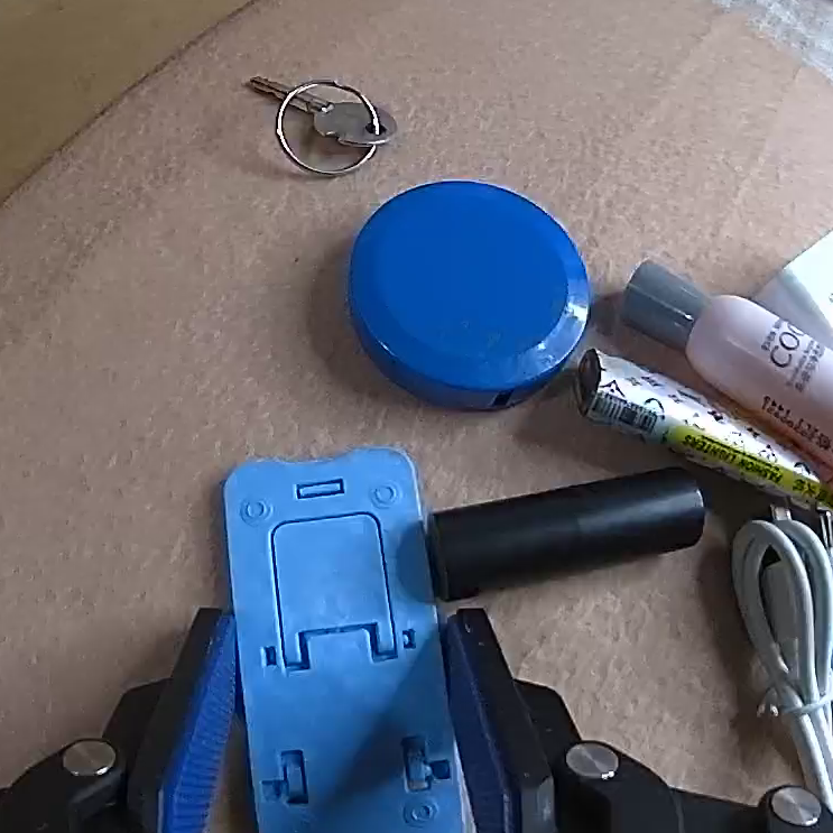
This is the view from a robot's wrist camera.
Prompt: Would it be wrong to say the patterned tube is in the left half of the picture?
Response: Yes.

Prompt: Where would you grab the pink bottle at pixel (x=785, y=375), its right or left side, to pull it in toward the middle of the image?
Response: Left.

Prompt: In a left-right flipped copy of this picture, which side would the black cylinder at pixel (x=566, y=531) be on relative to the pink bottle at pixel (x=785, y=375), left or right?
Response: Right.

Prompt: To narrow the gap between the patterned tube and the black cylinder at pixel (x=566, y=531) by nudging only the black cylinder at pixel (x=566, y=531), which side of the black cylinder at pixel (x=566, y=531) do you touch, right or left, in the camera's view?
Response: Left.

